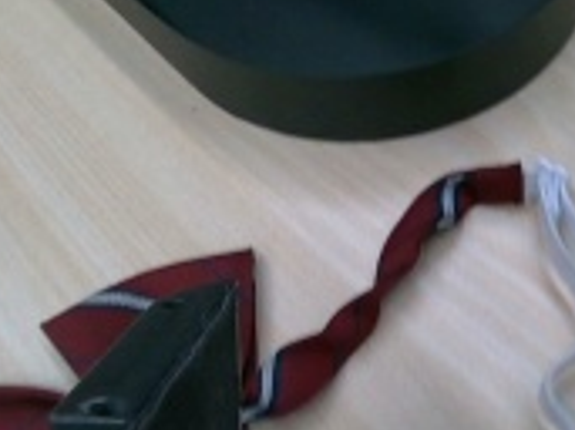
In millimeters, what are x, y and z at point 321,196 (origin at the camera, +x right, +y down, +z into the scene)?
(10, -5, 216)

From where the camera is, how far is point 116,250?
0.723 ft

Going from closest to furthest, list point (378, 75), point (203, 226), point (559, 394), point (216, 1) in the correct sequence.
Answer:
1. point (559, 394)
2. point (378, 75)
3. point (203, 226)
4. point (216, 1)

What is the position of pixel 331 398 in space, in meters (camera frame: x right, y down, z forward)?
(0.011, 0.047, 0.184)

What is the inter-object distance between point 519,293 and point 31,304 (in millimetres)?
136

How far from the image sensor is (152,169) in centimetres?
23.3

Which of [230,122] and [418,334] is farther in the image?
[230,122]

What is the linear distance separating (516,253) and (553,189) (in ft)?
0.076

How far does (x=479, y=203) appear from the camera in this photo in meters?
0.203

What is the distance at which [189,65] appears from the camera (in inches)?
9.10

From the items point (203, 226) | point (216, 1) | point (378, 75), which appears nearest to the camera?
point (378, 75)

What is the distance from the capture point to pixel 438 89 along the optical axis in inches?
8.03

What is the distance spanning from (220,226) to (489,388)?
9.0cm

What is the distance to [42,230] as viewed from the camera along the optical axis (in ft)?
0.753

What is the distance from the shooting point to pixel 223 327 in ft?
0.299

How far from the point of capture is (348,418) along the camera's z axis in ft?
0.592

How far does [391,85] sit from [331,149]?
32 millimetres

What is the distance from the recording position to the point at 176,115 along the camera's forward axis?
24.2 cm

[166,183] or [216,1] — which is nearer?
[166,183]

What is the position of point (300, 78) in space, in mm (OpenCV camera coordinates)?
(4, -36, 203)

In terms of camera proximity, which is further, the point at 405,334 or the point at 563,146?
the point at 563,146

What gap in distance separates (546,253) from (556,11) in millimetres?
69

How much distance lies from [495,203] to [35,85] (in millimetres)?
158
